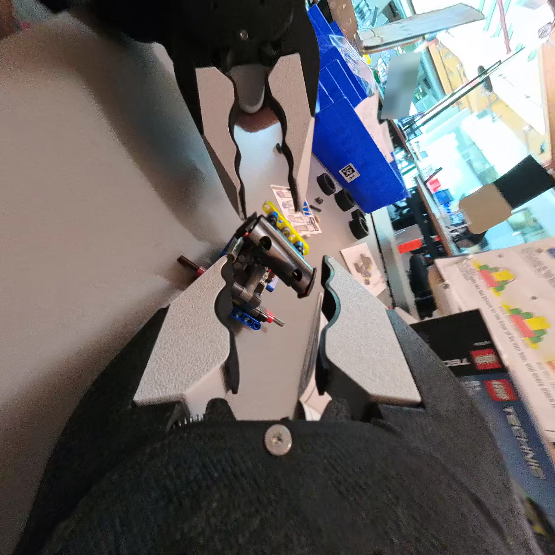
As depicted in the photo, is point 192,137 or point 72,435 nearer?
point 72,435

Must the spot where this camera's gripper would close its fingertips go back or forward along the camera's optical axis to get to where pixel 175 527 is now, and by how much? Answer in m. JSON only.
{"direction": "back", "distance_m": 0.114}

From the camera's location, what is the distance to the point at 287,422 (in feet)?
0.173

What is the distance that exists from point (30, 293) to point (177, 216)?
10.4cm

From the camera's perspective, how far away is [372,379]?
0.216 ft

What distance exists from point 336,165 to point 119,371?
1.778ft

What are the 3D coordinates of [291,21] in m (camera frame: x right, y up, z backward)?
(0.009, 0.170, -0.154)

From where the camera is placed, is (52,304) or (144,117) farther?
(144,117)

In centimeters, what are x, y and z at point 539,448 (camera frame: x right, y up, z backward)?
(24.2, -15.8, -21.5)

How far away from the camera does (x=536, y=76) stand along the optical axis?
13.541ft

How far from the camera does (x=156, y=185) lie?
0.188 meters

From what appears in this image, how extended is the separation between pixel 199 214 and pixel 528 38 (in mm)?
6077

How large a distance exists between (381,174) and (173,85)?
42.7 centimetres

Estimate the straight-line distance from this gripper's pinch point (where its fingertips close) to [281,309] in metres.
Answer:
0.100

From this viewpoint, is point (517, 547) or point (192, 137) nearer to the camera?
point (517, 547)

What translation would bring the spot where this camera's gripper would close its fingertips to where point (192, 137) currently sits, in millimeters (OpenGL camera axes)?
(-87, 130, -87)

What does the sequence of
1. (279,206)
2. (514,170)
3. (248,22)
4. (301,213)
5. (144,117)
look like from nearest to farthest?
(248,22), (144,117), (279,206), (301,213), (514,170)

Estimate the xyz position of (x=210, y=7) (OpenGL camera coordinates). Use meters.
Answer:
(-0.042, 0.172, -0.148)

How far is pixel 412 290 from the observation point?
225.3 centimetres

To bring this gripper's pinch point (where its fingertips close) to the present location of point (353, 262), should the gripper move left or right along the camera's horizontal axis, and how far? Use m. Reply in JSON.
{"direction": "right", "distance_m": 0.137}

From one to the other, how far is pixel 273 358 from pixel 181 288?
0.101 metres

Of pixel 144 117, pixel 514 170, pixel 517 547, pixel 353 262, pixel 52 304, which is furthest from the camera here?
pixel 514 170

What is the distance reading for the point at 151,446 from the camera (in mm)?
49

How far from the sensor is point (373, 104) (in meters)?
0.583

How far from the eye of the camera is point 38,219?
0.126 meters

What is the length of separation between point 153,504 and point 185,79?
0.213 meters

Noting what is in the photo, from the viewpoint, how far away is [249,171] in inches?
11.46
